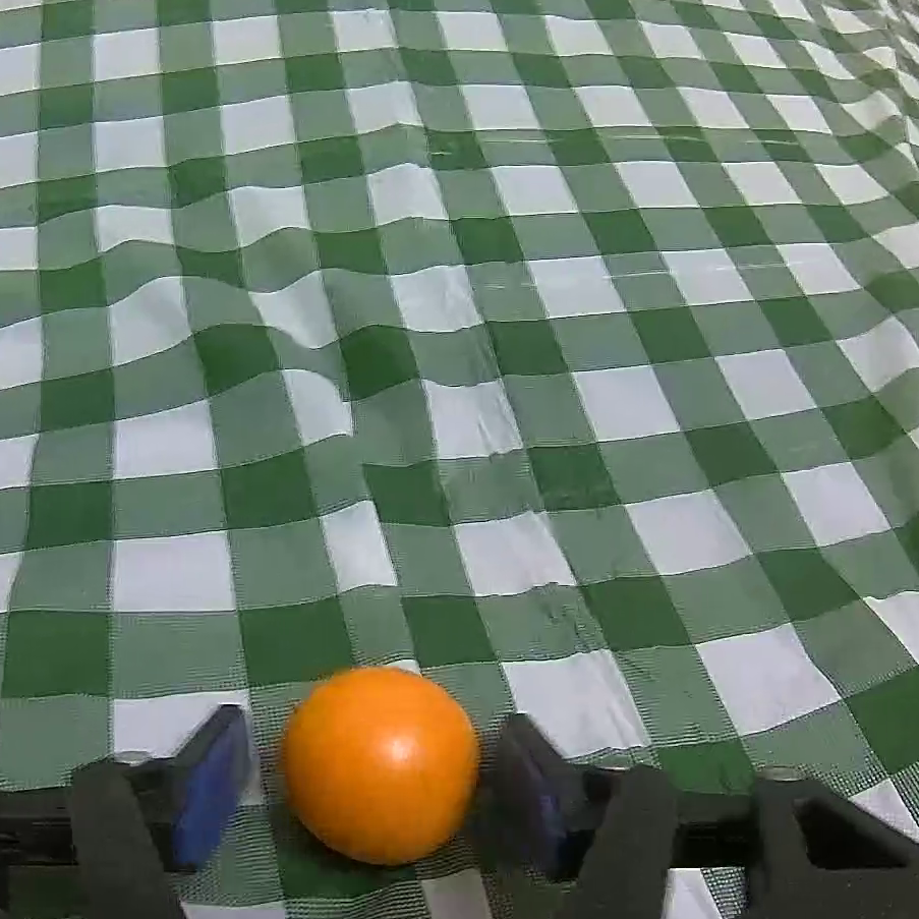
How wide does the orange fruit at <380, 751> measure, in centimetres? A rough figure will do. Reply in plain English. A gripper closing on the orange fruit at <380, 751> needs an opening of about 3 cm.
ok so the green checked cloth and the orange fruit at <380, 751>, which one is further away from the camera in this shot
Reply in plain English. Depth comparison of the green checked cloth and the orange fruit at <380, 751>: the farther is the green checked cloth.
